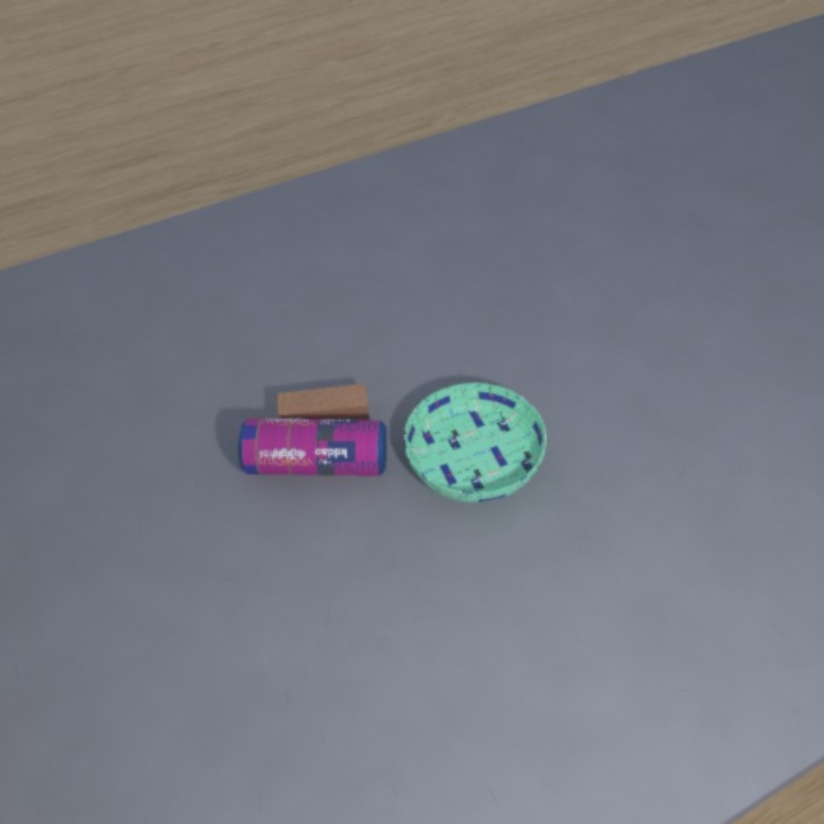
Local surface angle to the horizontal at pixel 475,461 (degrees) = 0
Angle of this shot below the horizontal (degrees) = 50
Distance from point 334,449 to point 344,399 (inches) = 3
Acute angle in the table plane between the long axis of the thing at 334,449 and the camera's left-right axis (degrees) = 3
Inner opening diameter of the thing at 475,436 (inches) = 5
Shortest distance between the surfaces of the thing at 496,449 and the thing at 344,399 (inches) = 2
